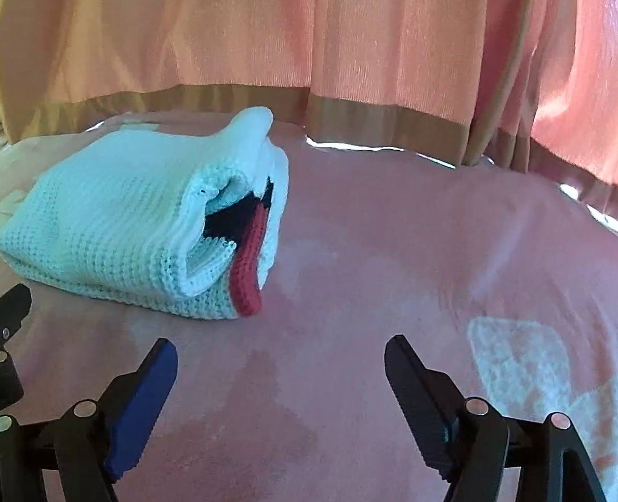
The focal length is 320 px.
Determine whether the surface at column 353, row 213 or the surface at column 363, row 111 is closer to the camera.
the surface at column 353, row 213

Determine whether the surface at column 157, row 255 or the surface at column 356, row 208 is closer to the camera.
the surface at column 157, row 255

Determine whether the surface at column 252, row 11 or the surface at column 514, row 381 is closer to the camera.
the surface at column 514, row 381

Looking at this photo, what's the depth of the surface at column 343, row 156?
461mm

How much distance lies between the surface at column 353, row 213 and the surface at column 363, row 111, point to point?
221mm

